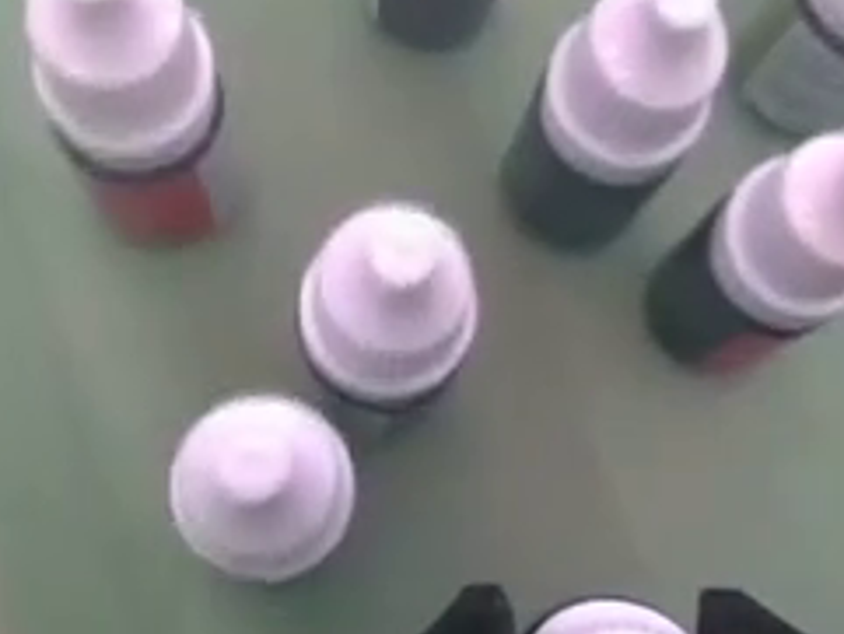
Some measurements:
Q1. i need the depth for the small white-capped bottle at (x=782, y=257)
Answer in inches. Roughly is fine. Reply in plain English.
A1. 5 inches from the camera.

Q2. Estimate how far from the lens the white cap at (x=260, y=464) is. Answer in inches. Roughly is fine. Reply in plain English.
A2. Looks like 4 inches.

